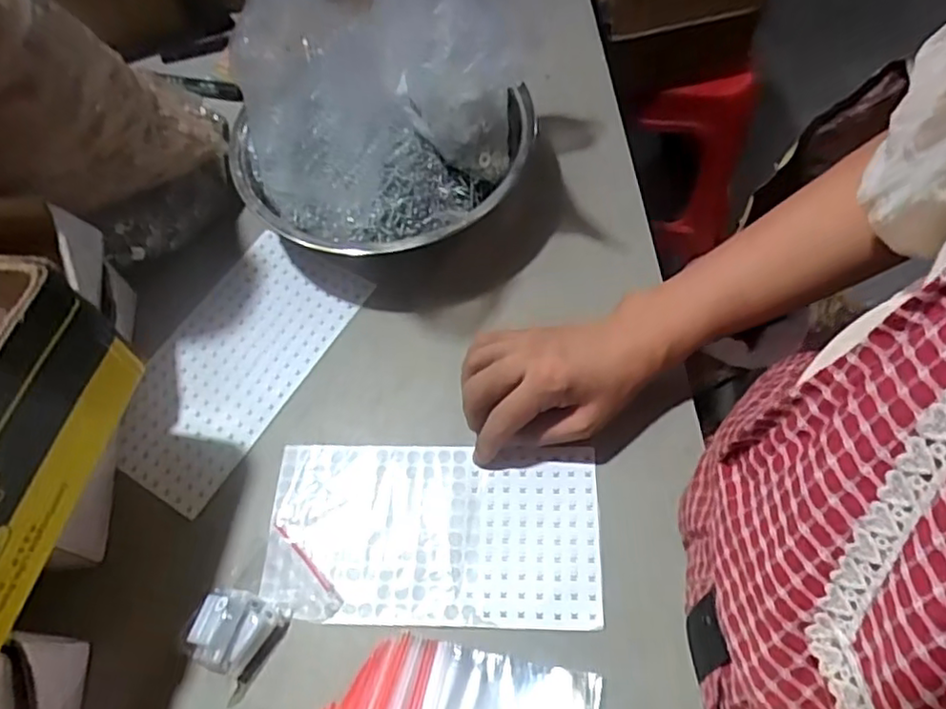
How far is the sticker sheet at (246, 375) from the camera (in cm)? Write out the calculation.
Edges: (315, 255), (138, 483)
Real size ≈ 24.5 cm
Apparent size = √((315 - 138)² + (483 - 255)²) = 289 px
Focal length ≈ 650 px
Distance from the camera = focal length · real size / apparent size = 650 · 24.5 / 289 = 55.1 cm
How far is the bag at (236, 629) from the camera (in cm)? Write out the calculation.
Edges: (253, 593), (210, 671)
Real size ≈ 5.8 cm
Apparent size = √((253 - 210)² + (671 - 593)²) = 89 px
Distance from the camera = focal length · real size / apparent size = 650 · 5.8 / 89 = 42.4 cm
